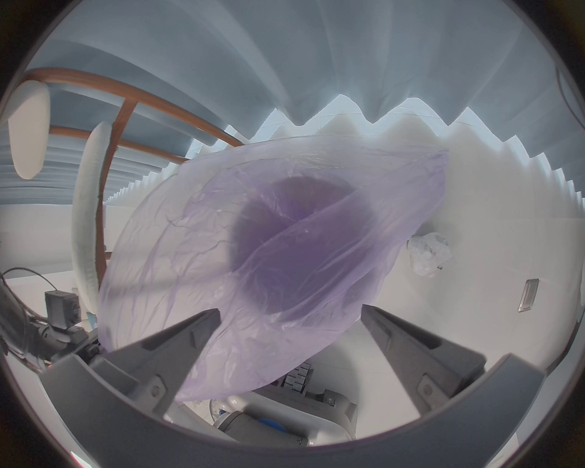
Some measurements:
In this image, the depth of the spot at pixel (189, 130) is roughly 0.326m.
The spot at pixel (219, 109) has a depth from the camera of 0.316m.
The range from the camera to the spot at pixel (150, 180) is 0.787m.
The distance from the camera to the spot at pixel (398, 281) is 0.356m.
